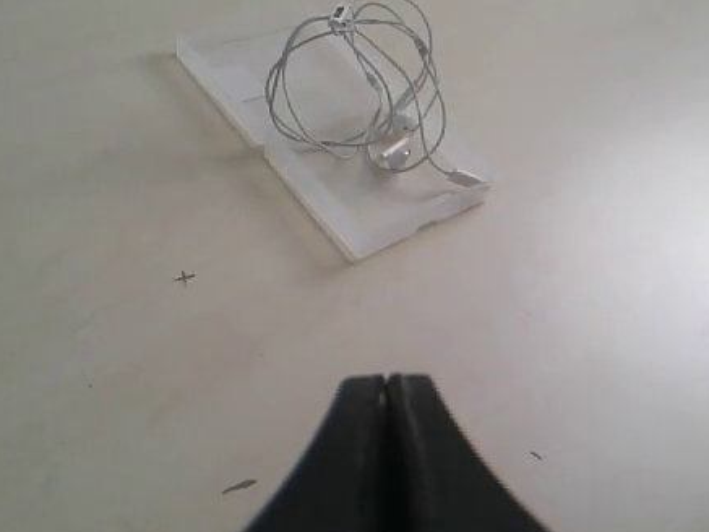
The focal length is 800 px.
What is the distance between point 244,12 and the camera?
20.95 inches

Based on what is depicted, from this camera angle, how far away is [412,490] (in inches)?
3.43

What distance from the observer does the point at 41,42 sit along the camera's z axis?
0.469 meters

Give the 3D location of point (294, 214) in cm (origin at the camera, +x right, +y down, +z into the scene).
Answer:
(-3.2, -2.8, 42.9)

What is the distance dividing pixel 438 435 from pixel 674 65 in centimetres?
60.9

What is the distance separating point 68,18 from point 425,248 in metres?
0.262

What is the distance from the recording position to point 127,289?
37.7 cm

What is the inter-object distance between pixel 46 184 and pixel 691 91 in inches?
18.54

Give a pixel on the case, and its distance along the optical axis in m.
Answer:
(348, 218), 0.431 m

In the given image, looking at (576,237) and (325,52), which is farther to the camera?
(325,52)

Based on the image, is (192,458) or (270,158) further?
(270,158)

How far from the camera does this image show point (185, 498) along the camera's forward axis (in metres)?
0.323

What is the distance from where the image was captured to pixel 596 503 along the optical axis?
362 millimetres

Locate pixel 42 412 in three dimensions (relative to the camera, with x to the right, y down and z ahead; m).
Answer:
(-0.125, 0.059, 0.331)

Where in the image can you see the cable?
(356, 86)

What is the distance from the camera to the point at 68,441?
1.070 feet

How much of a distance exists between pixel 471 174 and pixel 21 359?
0.264 metres

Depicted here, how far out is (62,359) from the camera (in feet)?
1.139

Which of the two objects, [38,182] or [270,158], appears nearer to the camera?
[38,182]
